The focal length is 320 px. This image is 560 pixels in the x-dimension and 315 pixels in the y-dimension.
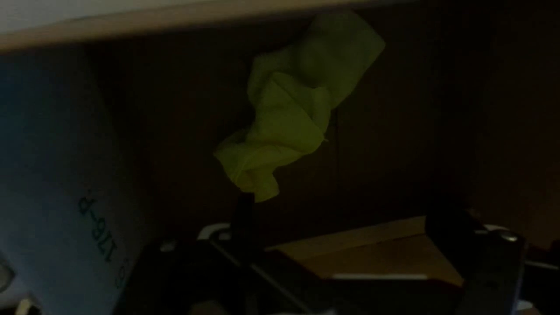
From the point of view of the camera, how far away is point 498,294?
80mm

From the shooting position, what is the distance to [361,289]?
91 millimetres

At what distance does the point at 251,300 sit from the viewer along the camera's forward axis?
0.095 m

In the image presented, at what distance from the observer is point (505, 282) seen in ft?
0.278

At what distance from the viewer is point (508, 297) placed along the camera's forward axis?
79 millimetres

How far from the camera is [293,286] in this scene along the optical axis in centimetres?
8.3

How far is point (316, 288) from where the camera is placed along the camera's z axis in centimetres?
8.2

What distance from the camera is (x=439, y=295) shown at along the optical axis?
88 mm
